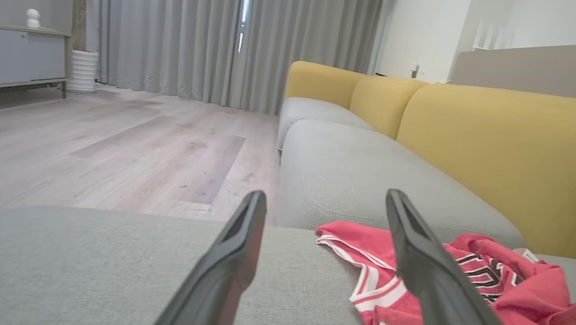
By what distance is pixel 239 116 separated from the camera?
3.17 metres

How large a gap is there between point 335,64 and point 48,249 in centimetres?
353.6

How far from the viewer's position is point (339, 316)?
271mm

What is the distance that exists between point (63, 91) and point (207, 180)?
1841 mm

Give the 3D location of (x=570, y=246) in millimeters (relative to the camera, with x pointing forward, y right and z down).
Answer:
(612, 653, 195)

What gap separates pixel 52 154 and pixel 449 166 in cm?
172.9

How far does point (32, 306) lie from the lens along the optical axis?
0.822 ft

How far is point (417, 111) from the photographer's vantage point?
1474mm

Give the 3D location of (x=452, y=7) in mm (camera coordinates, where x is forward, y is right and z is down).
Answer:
(1851, 1048, -994)

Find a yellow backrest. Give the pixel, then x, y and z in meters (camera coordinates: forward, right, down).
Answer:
(547,143), at (0.698, 0.663, -0.051)

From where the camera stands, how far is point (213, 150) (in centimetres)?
197.0

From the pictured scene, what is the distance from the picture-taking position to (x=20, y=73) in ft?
6.78

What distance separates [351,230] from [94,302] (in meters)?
0.30

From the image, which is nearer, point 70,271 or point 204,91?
point 70,271

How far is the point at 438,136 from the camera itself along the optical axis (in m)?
1.23

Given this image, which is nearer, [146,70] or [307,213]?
[307,213]

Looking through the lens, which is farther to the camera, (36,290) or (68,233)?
(68,233)

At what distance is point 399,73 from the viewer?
2.56 m
